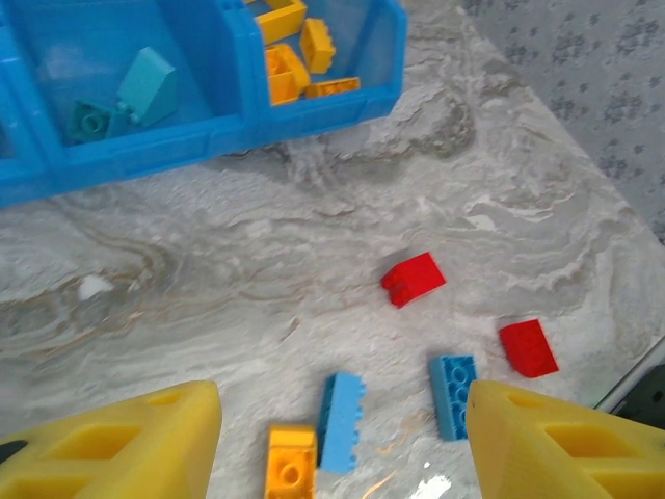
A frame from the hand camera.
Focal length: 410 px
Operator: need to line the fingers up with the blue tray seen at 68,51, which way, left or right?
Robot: left
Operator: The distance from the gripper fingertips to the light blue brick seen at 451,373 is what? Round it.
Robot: 0.26 meters
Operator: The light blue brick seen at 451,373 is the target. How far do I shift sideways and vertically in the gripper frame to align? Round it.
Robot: right 0.09 meters; down 0.16 meters
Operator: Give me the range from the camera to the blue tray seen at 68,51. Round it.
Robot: 0.37 meters
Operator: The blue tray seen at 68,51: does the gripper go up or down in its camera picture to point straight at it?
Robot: up
